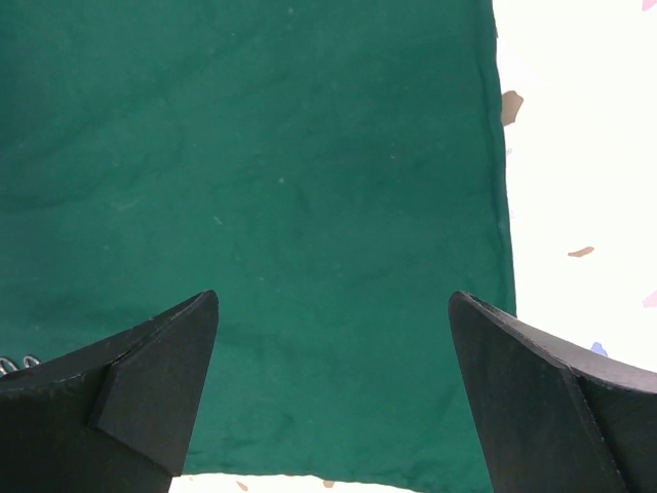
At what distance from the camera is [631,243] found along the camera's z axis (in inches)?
8.96

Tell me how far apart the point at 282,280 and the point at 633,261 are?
22.0cm

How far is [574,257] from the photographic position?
9.38 inches

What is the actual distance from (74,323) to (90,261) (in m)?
0.078

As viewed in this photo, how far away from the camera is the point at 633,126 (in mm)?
203

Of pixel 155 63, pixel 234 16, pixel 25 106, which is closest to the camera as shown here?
pixel 234 16

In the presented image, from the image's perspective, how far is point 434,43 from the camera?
8.06 inches

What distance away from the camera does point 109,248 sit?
316 millimetres

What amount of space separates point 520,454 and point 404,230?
0.171 metres

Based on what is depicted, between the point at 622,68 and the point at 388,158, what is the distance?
0.121m

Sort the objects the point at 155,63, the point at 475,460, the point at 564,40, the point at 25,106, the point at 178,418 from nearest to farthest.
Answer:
the point at 178,418, the point at 564,40, the point at 155,63, the point at 25,106, the point at 475,460

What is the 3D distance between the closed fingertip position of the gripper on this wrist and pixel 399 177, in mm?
116

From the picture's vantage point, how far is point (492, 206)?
0.767ft

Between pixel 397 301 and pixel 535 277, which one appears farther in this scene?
pixel 397 301

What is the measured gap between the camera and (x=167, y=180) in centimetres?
27.7

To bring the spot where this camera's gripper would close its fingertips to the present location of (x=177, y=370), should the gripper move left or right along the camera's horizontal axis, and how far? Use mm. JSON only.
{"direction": "left", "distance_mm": 43}

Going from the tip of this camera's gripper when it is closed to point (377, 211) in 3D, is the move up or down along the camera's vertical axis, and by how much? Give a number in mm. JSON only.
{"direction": "up", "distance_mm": 44}

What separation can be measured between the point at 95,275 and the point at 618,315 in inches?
15.15

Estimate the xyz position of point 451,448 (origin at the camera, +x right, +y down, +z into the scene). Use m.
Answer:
(0.092, 0.157, 0.322)

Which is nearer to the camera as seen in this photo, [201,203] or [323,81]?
[323,81]

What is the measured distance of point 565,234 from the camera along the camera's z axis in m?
0.233

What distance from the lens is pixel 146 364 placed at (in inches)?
3.72

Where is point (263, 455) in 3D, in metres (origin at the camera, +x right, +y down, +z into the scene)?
(-0.070, 0.193, 0.383)

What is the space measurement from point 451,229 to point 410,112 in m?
0.073

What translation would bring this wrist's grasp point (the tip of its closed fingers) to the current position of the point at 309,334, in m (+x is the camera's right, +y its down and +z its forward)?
(-0.019, 0.044, 0.156)

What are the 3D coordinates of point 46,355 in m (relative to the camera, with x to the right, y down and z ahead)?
(-0.289, 0.103, 0.398)

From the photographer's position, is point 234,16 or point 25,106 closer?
point 234,16
